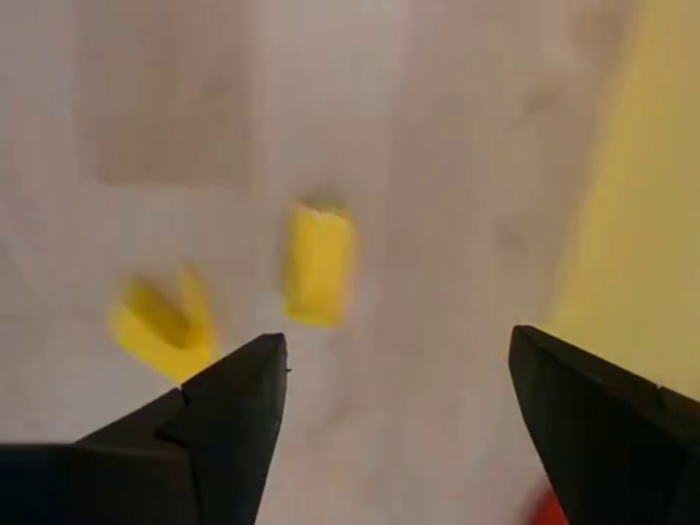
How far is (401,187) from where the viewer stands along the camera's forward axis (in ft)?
0.55

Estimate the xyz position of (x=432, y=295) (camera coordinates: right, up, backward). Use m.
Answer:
(0.033, -0.013, -0.191)

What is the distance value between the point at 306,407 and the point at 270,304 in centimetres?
5.3

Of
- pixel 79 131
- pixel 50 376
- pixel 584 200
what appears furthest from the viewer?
pixel 584 200

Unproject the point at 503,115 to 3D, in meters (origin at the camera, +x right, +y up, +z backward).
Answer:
(0.054, 0.052, -0.167)

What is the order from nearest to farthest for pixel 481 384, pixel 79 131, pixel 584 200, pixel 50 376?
pixel 79 131, pixel 50 376, pixel 584 200, pixel 481 384

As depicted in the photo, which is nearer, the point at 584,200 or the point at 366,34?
the point at 366,34

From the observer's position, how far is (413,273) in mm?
184

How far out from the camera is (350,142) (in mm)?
158

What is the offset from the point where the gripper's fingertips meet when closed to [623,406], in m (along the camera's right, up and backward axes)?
(0.029, -0.002, 0.041)

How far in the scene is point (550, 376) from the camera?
87mm

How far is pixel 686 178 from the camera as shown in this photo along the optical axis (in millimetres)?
195

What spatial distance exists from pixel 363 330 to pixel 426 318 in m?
0.03

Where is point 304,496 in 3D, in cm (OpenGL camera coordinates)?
(-2.2, -11.0, -22.1)

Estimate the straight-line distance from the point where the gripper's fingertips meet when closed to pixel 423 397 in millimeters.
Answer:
113

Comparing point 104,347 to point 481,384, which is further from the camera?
point 481,384

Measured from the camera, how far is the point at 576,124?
174mm

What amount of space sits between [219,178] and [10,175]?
6.0 centimetres

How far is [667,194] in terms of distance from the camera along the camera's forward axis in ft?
0.64

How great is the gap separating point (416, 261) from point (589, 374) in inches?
4.19

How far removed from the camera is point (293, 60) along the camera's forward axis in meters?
0.14

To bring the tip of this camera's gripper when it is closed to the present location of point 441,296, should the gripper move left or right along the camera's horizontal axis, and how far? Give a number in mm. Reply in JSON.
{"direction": "right", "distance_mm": 26}

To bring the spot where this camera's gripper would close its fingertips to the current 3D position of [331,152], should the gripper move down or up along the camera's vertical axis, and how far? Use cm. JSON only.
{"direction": "up", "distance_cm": 5.6}

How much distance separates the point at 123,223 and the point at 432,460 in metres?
0.18

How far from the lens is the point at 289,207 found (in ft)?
0.53

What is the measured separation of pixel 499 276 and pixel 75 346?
6.40 inches

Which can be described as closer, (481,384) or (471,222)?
(471,222)
